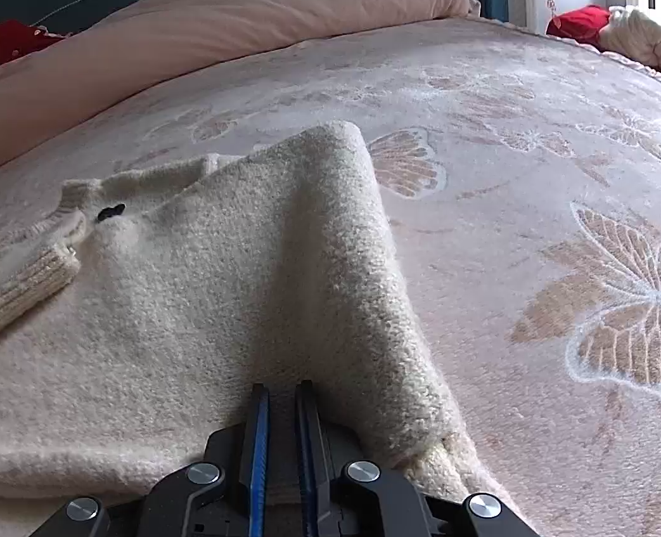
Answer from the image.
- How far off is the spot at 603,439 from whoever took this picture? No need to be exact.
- 11 cm
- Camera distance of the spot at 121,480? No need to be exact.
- 10 cm
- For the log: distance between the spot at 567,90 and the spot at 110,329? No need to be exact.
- 58 cm
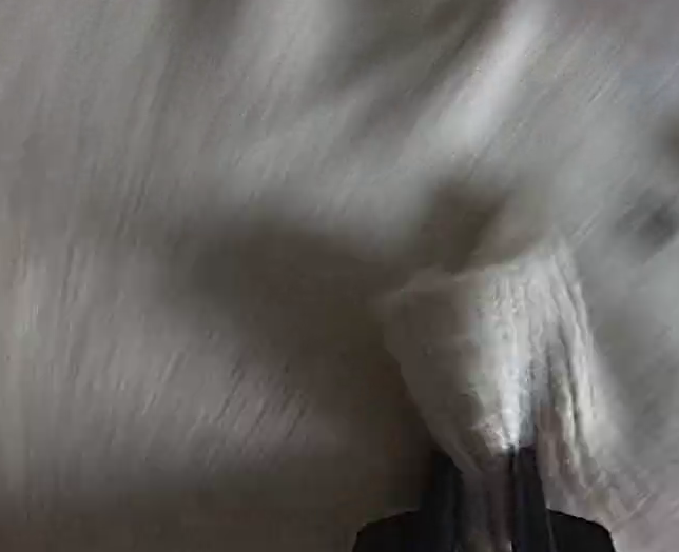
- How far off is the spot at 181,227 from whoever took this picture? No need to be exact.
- 13 cm
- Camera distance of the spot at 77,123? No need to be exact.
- 13 cm
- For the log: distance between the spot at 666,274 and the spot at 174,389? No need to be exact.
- 15 cm
